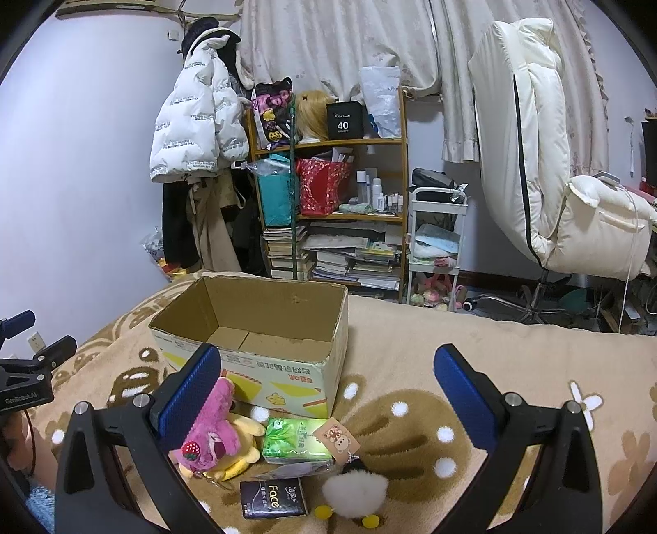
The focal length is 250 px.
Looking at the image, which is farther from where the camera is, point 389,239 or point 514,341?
point 389,239

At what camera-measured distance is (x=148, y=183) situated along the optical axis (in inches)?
41.86

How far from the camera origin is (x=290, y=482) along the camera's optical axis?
0.188m

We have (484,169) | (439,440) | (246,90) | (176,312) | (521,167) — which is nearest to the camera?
(439,440)

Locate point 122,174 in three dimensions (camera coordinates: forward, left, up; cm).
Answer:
(91.5, 105.8, 50.7)

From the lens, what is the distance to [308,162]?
1.008 meters

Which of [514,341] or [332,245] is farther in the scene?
[332,245]

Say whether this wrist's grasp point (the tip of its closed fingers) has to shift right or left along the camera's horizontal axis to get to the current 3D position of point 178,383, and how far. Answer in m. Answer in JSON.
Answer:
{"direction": "left", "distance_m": 0.054}

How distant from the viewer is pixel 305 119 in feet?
3.136

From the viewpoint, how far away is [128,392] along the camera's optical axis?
0.931 ft

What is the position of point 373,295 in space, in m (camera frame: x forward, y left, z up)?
(1.199, -0.220, -0.108)

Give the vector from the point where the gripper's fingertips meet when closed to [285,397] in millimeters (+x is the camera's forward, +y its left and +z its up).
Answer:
(134, 50, -106)

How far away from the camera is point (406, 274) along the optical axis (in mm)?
1109

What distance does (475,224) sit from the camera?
1.113 metres

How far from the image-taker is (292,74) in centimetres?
98.1

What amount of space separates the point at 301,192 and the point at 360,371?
902 mm

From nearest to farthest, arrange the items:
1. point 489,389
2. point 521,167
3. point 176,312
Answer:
point 489,389
point 176,312
point 521,167

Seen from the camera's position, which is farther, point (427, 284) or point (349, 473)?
point (427, 284)

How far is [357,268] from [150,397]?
1.149 m

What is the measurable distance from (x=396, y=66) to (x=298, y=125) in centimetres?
51.1

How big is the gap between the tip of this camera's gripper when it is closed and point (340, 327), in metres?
0.159

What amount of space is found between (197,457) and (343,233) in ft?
3.571

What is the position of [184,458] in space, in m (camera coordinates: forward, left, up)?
(0.156, 0.131, -0.170)

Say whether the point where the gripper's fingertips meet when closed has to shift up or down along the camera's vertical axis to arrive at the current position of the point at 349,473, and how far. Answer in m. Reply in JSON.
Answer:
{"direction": "down", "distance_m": 0.149}

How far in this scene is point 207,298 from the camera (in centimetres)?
40.0

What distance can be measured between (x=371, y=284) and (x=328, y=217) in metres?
0.362

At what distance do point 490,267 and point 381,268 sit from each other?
632 millimetres
